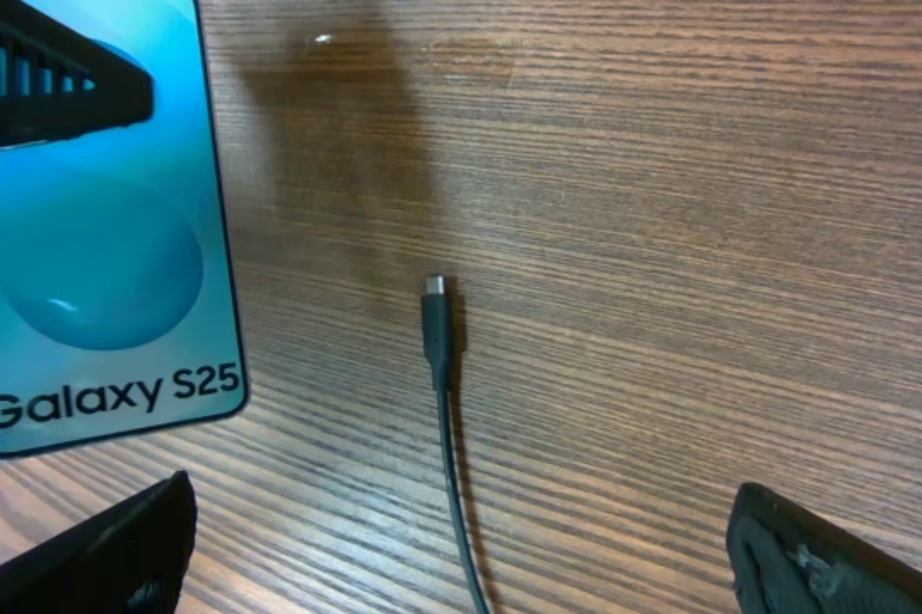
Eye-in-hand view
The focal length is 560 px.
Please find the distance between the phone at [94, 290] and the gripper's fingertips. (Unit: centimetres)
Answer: 12.6cm
